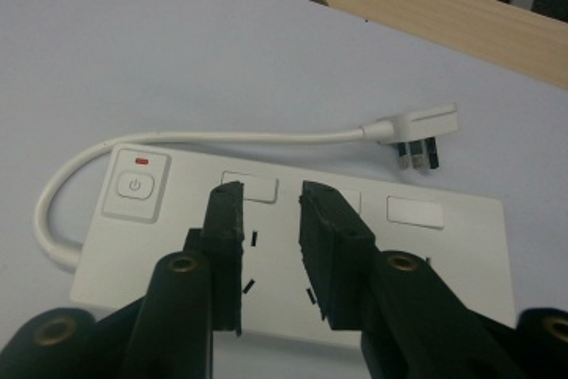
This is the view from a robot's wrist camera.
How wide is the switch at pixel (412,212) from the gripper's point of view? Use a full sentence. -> The span of the switch at pixel (412,212) from edge to edge is 1.4 cm.
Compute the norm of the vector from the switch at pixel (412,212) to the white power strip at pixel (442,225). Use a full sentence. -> The direct distance between the switch at pixel (412,212) and the white power strip at pixel (442,225) works out to 1.6 cm.
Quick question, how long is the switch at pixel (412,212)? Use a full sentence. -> The object referred to as the switch at pixel (412,212) is roughly 2.9 cm long.
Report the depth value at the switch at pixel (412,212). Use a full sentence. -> Relative to the camera, the switch at pixel (412,212) sits at a depth of 17.8 cm.
